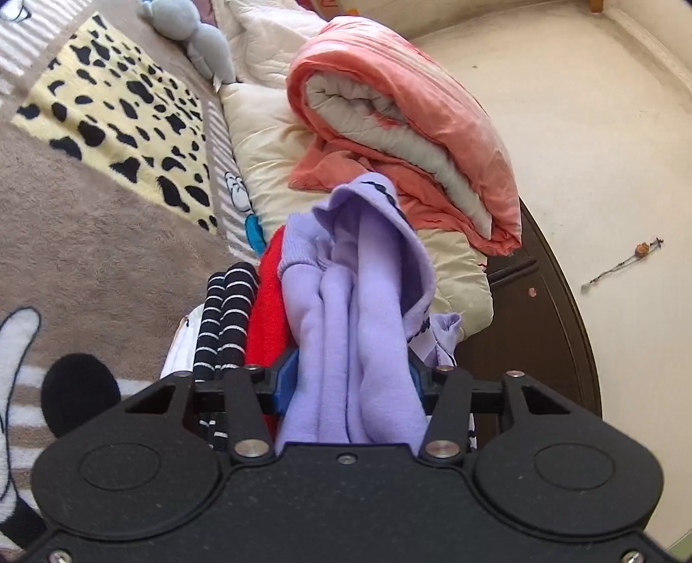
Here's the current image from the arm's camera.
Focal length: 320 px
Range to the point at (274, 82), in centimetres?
62.2
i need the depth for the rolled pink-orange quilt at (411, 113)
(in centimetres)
45.6
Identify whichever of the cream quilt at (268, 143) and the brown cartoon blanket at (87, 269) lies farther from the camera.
cream quilt
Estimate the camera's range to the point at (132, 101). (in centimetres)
26.9
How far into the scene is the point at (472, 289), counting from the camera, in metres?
0.583
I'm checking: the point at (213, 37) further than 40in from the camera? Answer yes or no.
no
